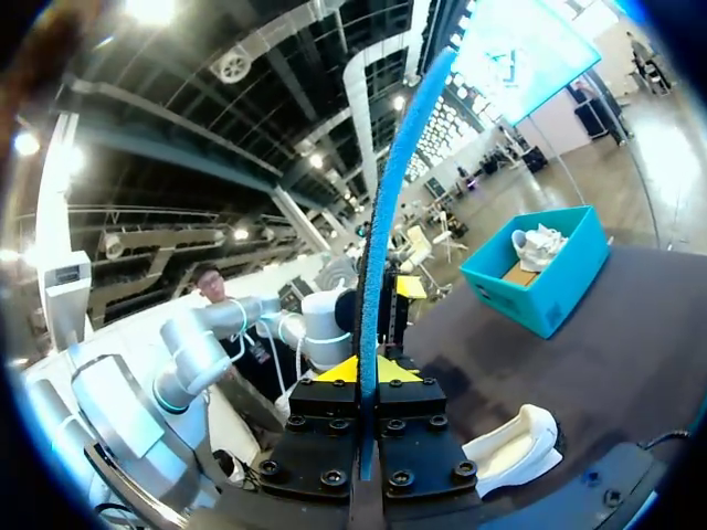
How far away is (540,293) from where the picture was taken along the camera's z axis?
351mm

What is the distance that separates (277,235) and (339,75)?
5.286 metres

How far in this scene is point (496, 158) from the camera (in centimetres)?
556.7

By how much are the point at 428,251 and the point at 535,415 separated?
2837 millimetres

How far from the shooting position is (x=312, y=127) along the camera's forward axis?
5379mm

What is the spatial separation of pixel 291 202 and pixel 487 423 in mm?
7043

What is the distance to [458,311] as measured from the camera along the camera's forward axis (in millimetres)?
769

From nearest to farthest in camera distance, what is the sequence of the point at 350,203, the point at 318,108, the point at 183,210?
the point at 183,210
the point at 318,108
the point at 350,203

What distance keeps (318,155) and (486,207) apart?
5.010 metres

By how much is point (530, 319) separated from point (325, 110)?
662.4 cm

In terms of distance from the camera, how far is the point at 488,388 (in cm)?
39.6

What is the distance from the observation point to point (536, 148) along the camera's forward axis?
12.085ft

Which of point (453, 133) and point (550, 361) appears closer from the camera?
point (550, 361)

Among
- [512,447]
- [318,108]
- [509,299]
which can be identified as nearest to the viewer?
[512,447]

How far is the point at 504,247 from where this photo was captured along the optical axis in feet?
2.270

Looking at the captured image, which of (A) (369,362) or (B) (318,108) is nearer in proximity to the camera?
(A) (369,362)

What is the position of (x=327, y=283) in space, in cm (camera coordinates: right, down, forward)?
(-59.7, 16.7, 332.3)

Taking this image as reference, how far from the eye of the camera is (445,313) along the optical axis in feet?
2.749

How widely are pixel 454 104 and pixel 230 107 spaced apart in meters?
6.122

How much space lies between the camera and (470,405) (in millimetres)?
392

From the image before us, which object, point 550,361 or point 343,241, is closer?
point 550,361

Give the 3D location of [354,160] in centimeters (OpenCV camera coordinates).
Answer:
(-50.8, -378.4, 729.6)

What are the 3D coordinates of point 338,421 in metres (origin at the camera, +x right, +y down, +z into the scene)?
(-0.010, 0.049, 0.064)
